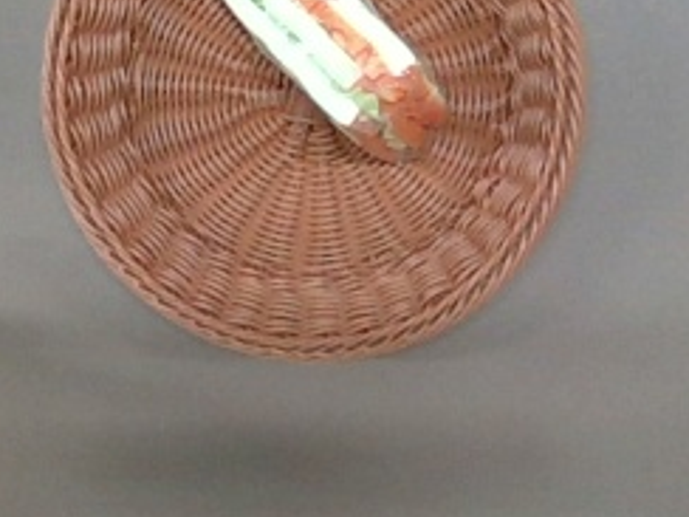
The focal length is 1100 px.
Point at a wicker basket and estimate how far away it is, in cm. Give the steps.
Position in the image: (292, 244)
Opposite edges: (46, 83), (580, 83)
Size in the image = 580 - 46 = 534 px
Actual size ≈ 28.8 cm
Depth = focal length * actual size / size in the image = 1100 * 28.8 / 534 = 59.3 cm
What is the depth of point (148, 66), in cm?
63.3
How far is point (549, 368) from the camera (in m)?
0.672
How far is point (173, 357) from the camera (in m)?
0.682
